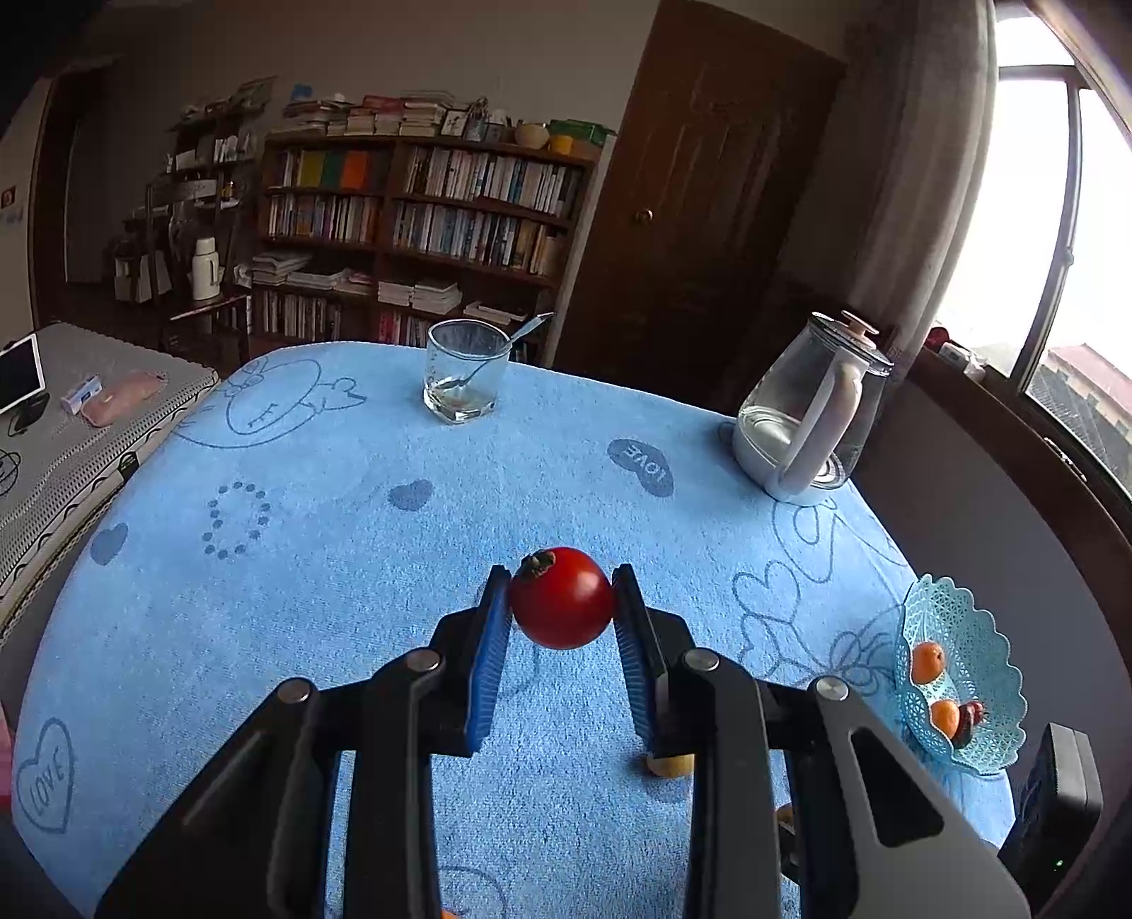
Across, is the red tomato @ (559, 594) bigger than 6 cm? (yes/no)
No.
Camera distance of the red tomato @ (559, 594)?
11.0 cm, roughly.
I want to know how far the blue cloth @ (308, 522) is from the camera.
I'd estimate 24.8 cm.
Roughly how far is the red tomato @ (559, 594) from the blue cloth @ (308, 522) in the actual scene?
That's roughly 21.4 cm.
